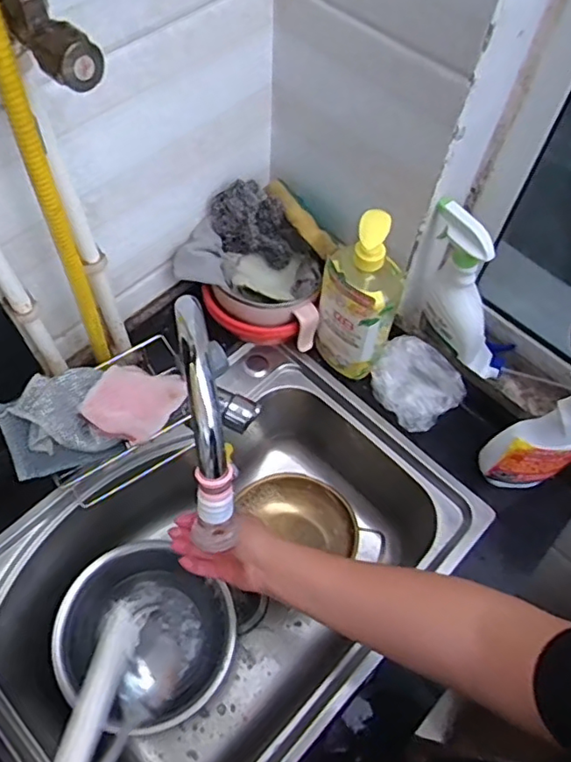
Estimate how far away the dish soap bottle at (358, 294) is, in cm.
73.9
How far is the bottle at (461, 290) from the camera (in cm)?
76.1
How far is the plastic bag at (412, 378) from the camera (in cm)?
81.2
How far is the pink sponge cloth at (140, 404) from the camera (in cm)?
62.9
